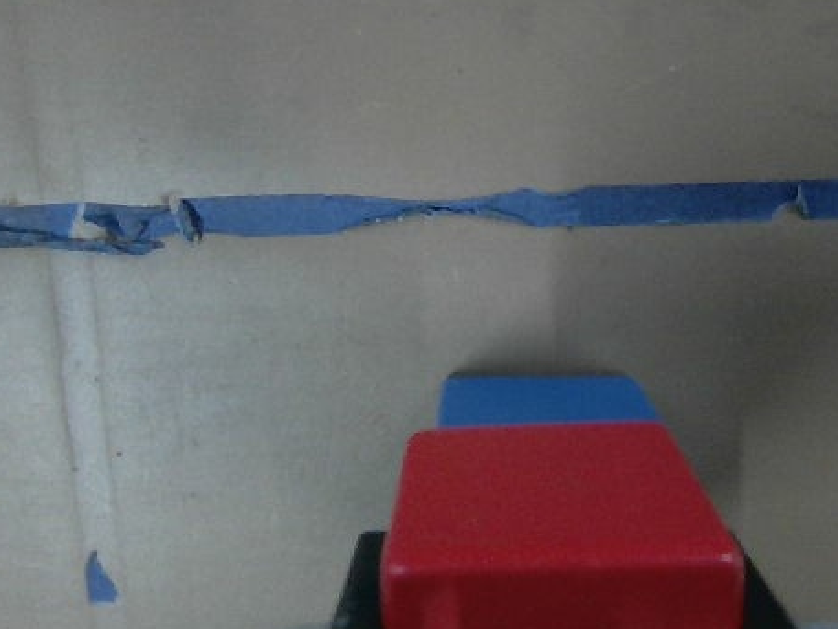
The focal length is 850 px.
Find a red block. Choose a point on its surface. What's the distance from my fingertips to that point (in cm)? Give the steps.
Where the fingertips would meet: pixel (545, 576), depth ≈ 16.0 cm
Red block: pixel (562, 567), depth ≈ 11.5 cm
Ahead = object depth - fingertip depth = 11.5 - 16.0 = -4.5 cm
Right of the fingertips ≈ -0.1 cm
Down from the fingertips ≈ -1.7 cm
Total distance = √(ahead² + right² + down²) = √((-4.5)² + (-0.1)² + (-1.7)²) = 4.8 cm
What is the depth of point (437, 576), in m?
0.114
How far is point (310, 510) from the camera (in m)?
0.225
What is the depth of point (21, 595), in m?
0.230
